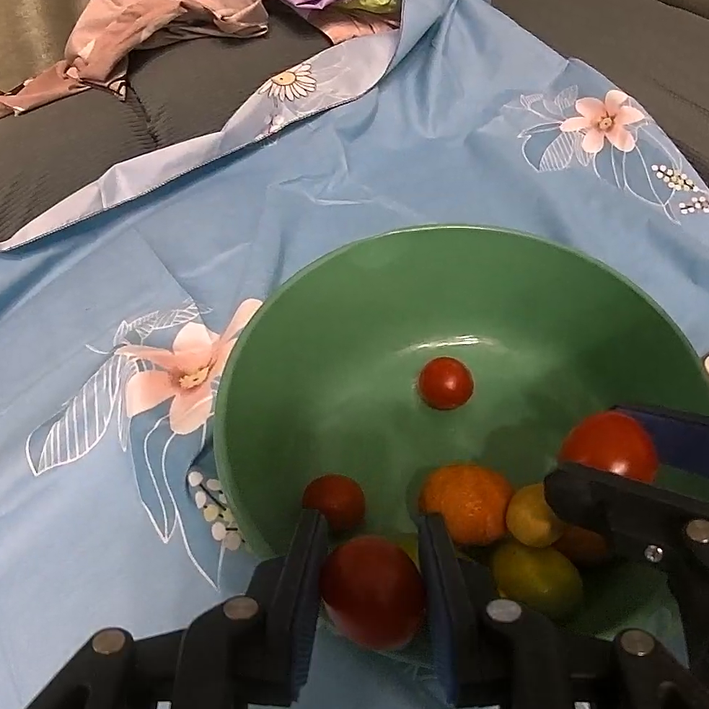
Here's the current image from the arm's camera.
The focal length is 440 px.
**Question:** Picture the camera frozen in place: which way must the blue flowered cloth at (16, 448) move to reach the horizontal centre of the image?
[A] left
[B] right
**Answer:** B

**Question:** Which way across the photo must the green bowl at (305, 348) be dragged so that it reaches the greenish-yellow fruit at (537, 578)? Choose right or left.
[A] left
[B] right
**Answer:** B

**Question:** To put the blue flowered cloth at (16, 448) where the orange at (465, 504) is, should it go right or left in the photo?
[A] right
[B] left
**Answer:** A

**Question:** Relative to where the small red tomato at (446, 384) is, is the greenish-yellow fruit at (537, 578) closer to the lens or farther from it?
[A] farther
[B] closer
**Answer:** B

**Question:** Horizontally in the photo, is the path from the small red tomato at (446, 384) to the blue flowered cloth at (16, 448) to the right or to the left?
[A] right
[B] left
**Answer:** B

